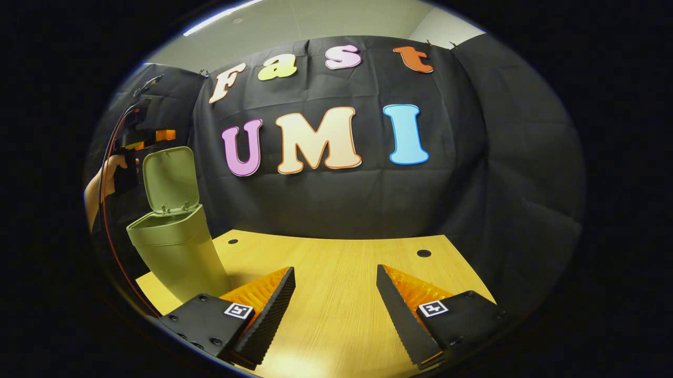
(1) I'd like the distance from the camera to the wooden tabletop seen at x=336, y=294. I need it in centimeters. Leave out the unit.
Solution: 40.6
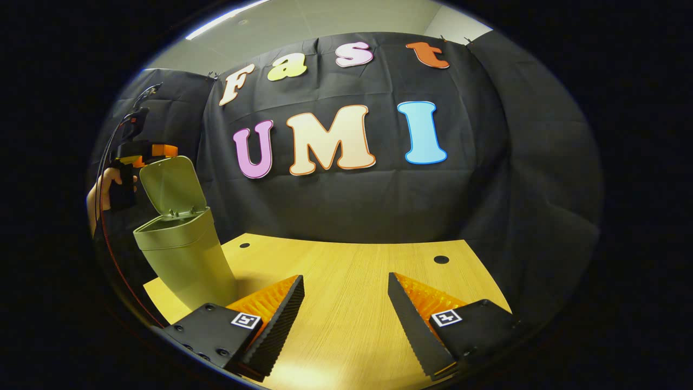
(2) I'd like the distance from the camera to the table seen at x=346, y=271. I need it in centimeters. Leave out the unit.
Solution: 55.0
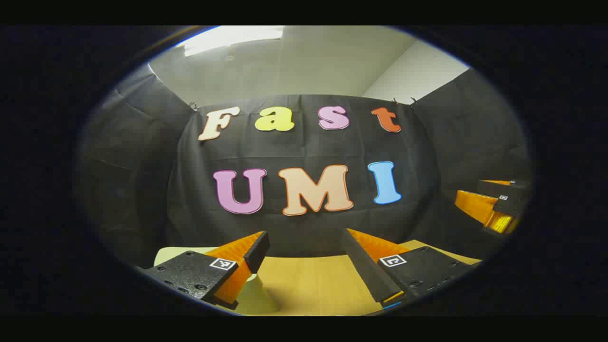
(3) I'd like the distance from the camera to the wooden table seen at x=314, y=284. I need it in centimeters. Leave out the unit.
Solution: 51.4
